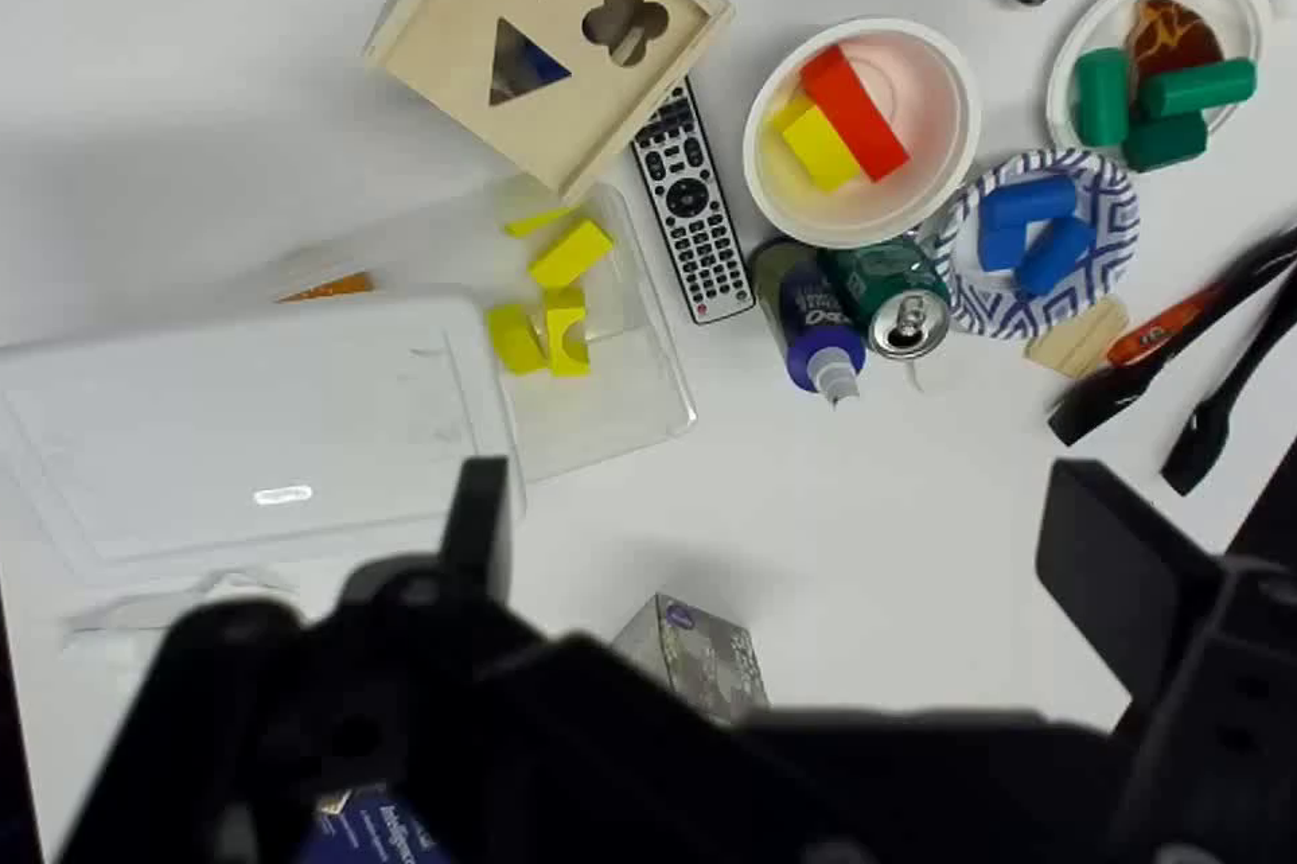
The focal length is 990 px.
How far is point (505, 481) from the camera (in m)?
0.149
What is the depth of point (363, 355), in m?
0.589
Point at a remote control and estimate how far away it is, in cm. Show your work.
Pixel: (672, 152)
Opposite edges: (655, 214), (722, 194)
Apparent span = √((722 - 655)² + (214 - 194)²) = 70 px
Physical span ≈ 4.9 cm
Depth = focal length · physical span / apparent span = 990 · 4.9 / 70 = 69.3 cm
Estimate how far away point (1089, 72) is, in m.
0.661
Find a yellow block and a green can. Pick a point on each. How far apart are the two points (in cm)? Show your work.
Yellow block: at (583, 246), depth ≈ 70.6 cm
Green can: at (887, 280), depth ≈ 65.1 cm
Offset in the image plane ≈ 20.3 cm
Depth offset = 70.6 - 65.1 = 5.5 cm
Straight-line distance = √(offset in the image plane² + depth offset²) = √(20.3² + 5.5²) = 21.0 cm
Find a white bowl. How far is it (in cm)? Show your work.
Pixel: (906, 61)
Opposite edges: (750, 189), (972, 77)
Apparent span = √((972 - 750)² + (189 - 77)²) = 249 px
Physical span ≈ 15.2 cm
Depth = focal length · physical span / apparent span = 990 · 15.2 / 249 = 60.4 cm
